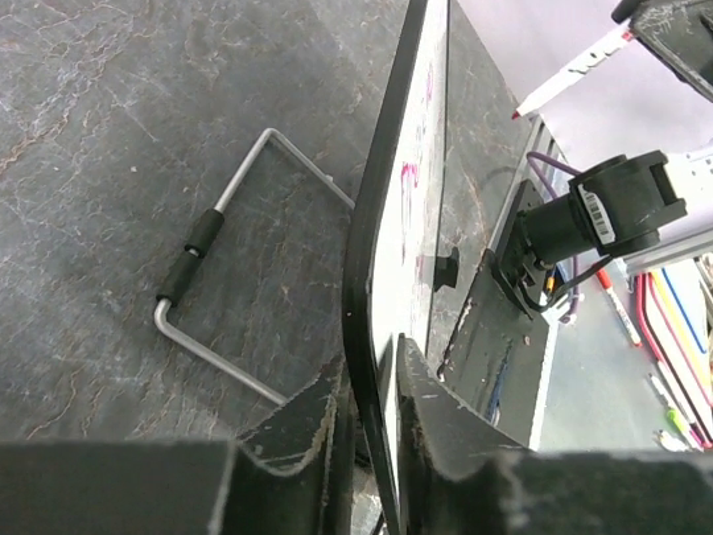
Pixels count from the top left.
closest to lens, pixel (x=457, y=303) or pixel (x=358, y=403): Pixel (x=358, y=403)
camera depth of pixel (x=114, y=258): 228 mm
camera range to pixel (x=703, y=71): 268 mm
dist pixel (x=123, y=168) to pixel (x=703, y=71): 300 mm
